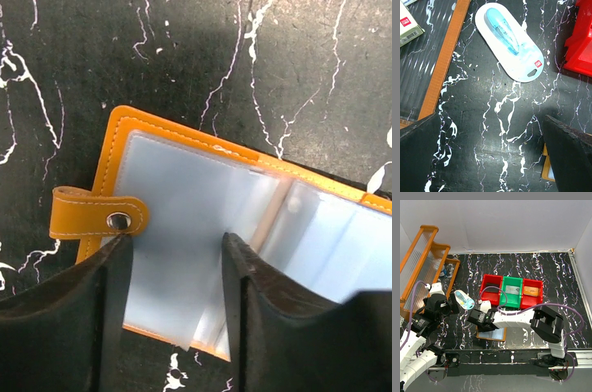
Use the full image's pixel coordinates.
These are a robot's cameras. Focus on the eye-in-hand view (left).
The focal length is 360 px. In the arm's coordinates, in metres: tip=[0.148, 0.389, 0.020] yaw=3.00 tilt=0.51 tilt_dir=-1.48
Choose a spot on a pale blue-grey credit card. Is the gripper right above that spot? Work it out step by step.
Pale blue-grey credit card: pixel (173, 204)
Going straight down, the gripper lands at: (175, 238)
Gap right in the image ≈ 0.000 m
Gap up in the image ≈ 0.015 m
Image right, in the arm's axes = (cos(yaw), sin(yaw)) = (cos(3.00), sin(3.00)) = (-0.990, 0.141)
Image up, in the arm's axes = (-sin(yaw), cos(yaw)) = (-0.141, -0.990)
Move = gap right × image right + gap up × image up = 0.000 × (-0.990, 0.141) + 0.015 × (-0.141, -0.990) = (-0.002, -0.015) m
Target = tip + move = (0.148, 0.389) + (-0.002, -0.015) = (0.146, 0.374) m
Distance to move = √((-0.002)² + (-0.015)²) = 0.015 m
Lined up (within 0.02 m)? 0.015 < 0.02, so yes
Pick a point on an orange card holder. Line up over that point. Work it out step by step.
Orange card holder: pixel (304, 192)
Going straight down, the gripper lands at: (175, 238)
Gap right in the image ≈ 0.051 m
Gap up in the image ≈ 0.022 m
Image right, in the arm's axes = (cos(yaw), sin(yaw)) = (cos(3.00), sin(3.00)) = (-0.990, 0.141)
Image up, in the arm's axes = (-sin(yaw), cos(yaw)) = (-0.141, -0.990)
Move = gap right × image right + gap up × image up = 0.051 × (-0.990, 0.141) + 0.022 × (-0.141, -0.990) = (-0.054, -0.015) m
Target = tip + move = (0.148, 0.389) + (-0.054, -0.015) = (0.094, 0.374) m
Distance to move = √((-0.054)² + (-0.015)²) = 0.056 m
Already lined up (within 0.02 m)? 0.056 ≥ 0.02, so no
